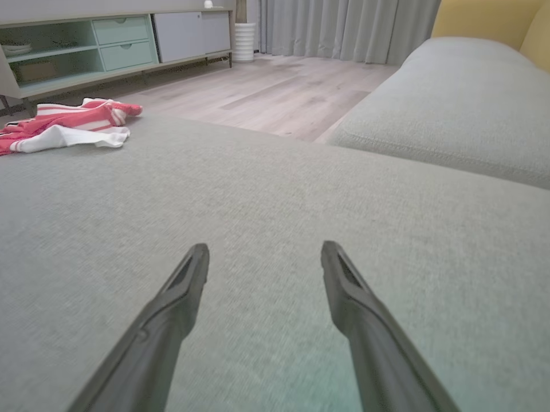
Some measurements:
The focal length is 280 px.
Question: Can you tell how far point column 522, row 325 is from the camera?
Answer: About 15 cm.

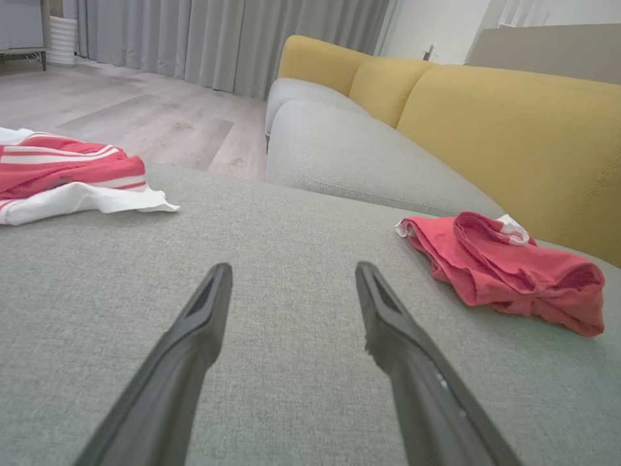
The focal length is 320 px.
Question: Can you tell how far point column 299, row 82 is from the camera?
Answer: About 235 cm.

